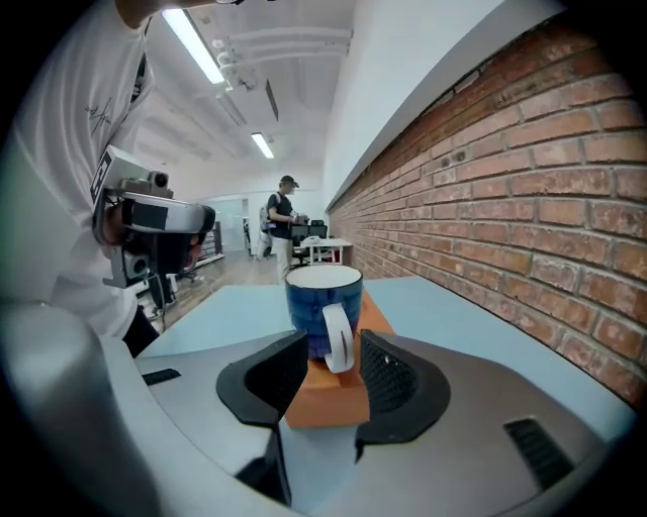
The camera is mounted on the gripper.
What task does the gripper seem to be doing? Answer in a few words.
Picking up or placing a mug
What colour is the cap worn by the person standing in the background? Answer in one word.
Black
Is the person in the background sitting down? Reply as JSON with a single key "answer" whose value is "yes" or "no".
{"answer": "no"}
Compute the depth of the blue mug @ (321,298) in camera coordinates. [metres]
Depth: 0.12 metres.
